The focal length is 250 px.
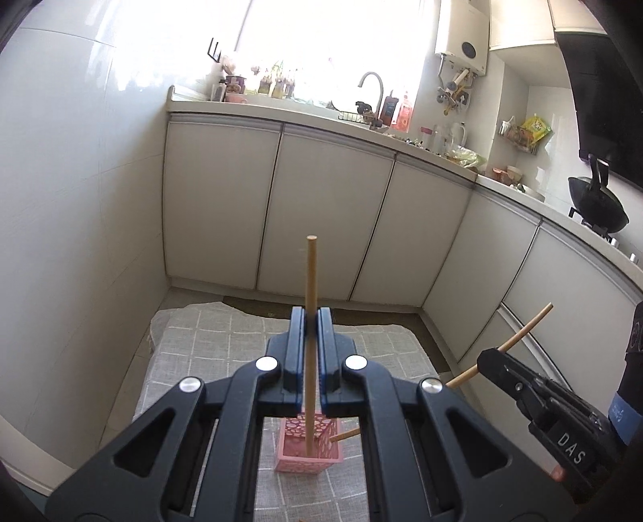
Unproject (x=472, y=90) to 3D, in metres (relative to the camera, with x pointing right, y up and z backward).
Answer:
(1.084, 1.095, -1.119)

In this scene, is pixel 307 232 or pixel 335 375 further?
pixel 307 232

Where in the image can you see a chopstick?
(310, 281)

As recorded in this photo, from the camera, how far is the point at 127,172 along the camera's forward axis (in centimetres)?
47.3

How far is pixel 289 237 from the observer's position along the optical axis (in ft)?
2.829

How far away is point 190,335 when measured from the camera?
0.413 meters

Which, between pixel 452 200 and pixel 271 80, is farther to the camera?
pixel 271 80

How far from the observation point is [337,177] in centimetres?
78.8

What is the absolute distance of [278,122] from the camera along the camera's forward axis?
2.207ft

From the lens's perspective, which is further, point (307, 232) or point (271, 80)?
point (271, 80)

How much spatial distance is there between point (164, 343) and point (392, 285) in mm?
930

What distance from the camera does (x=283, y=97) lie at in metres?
1.108

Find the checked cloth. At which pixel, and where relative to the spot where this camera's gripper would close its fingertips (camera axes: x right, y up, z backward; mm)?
[200, 341], offset (-205, -128, -278)

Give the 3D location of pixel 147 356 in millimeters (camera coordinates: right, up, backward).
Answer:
(-526, -330, -621)

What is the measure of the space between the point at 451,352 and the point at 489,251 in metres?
0.459

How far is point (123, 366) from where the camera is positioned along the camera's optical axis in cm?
52.1

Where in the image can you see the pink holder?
[307, 450]

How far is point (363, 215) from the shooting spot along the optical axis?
87.1 cm

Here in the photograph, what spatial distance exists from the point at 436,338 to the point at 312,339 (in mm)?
1148

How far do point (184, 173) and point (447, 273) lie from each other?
1.139 m
